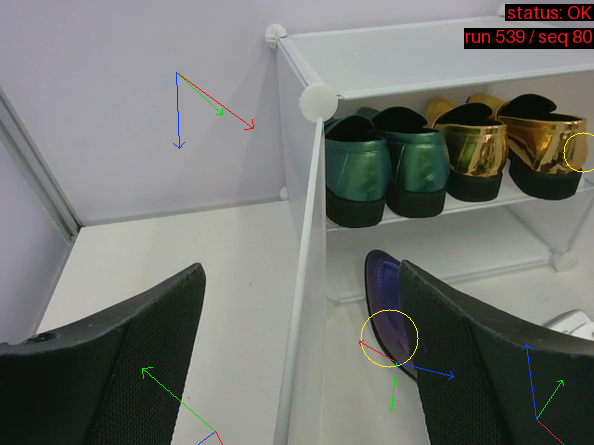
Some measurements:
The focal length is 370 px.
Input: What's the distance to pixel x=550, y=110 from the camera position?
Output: About 483 millimetres
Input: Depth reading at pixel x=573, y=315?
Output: About 276 millimetres
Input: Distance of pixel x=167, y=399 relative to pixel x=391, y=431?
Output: About 393 millimetres
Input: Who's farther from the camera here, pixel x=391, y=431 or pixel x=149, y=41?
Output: Pixel x=149, y=41
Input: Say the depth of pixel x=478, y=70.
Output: About 394 millimetres
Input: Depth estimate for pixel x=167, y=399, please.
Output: About 108 millimetres
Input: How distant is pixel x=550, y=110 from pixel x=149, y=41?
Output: About 595 millimetres
